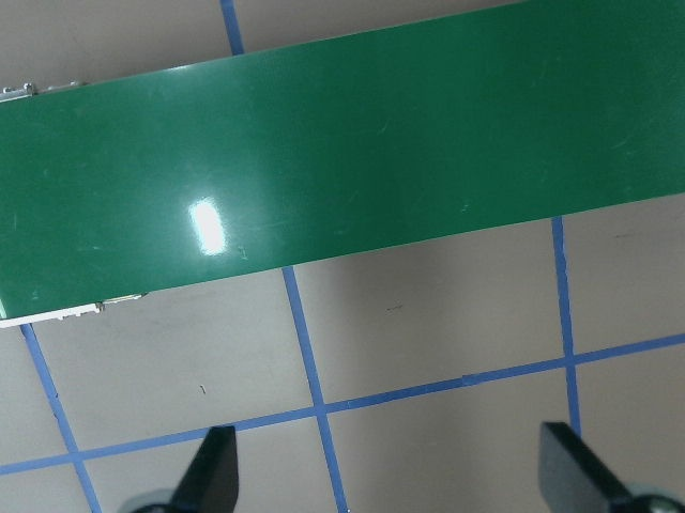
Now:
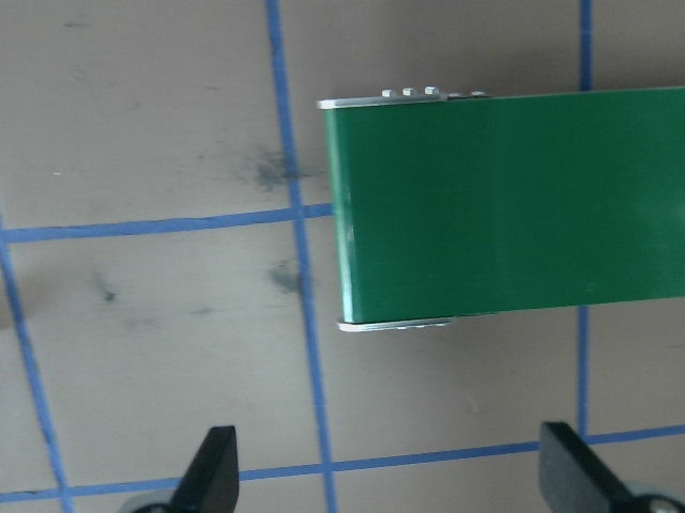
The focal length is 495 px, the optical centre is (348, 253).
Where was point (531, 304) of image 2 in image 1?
[175, 282]
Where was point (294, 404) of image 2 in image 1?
[33, 400]
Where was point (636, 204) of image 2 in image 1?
[258, 172]
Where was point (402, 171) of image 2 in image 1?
[13, 168]
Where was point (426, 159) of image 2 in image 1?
[32, 154]
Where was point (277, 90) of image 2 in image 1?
out of view
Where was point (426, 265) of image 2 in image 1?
[61, 256]
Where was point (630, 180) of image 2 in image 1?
[245, 149]
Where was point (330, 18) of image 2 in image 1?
out of view
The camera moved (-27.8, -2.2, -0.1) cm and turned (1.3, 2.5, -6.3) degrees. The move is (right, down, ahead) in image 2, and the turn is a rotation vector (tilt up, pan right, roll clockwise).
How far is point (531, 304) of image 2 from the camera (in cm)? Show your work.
Match in image 1: (175, 282)
Lens distortion: small
Corrected for the turn = (175, 282) rotated by (-1.3, -2.5, 6.3) degrees = (147, 273)
Parallax in x = 147 - 531 = -384 px
Pixels from centre = 147 - 348 = -201 px
Depth = (focal length × move right - pixels from centre × move ahead) / parallax = (495 × (-27.8) - (-201) × (-0.1)) / (-384) = (-13761 - 20.1) / (-384) = -13781.1 / (-384) = 35.9 cm
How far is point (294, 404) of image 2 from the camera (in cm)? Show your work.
Match in image 1: (33, 400)
Lens distortion: small
Corrected for the turn = (33, 400) rotated by (-1.3, -2.5, 6.3) degrees = (-16, 379)
Parallax in x = -16 - 294 = -310 px
Pixels from centre = -16 - 348 = -364 px
Depth = (focal length × move right - pixels from centre × move ahead) / parallax = (495 × (-27.8) - (-364) × (-0.1)) / (-310) = (-13761 - 36.4) / (-310) = -13797.4 / (-310) = 44.5 cm
